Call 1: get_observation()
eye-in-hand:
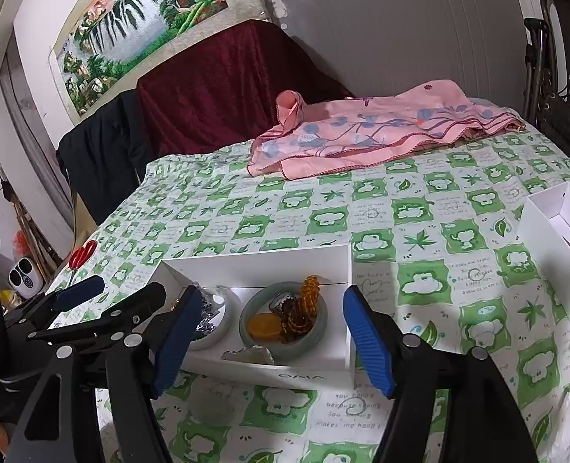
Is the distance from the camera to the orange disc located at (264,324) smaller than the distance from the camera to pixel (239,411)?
no
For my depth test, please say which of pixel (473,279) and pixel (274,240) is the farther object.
Pixel (274,240) is farther.
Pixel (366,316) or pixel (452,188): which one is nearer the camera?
Pixel (366,316), by the look of it.
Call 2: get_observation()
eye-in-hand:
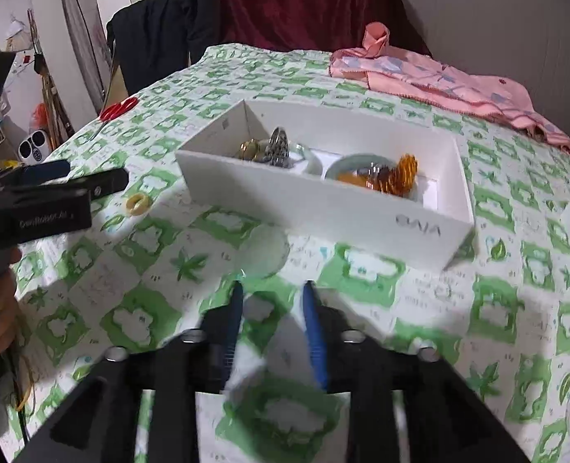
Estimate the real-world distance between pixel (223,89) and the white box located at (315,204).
About 321 mm apart.
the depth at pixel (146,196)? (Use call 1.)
I'd say 523 mm.
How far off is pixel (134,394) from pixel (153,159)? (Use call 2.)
My estimate is 231 mm.
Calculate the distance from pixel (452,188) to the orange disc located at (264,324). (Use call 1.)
Estimated: 256 mm.
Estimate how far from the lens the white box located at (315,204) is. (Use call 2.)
That's 136 mm.
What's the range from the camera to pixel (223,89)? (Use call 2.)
Around 350 mm.
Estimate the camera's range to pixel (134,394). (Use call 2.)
About 57 mm from the camera.
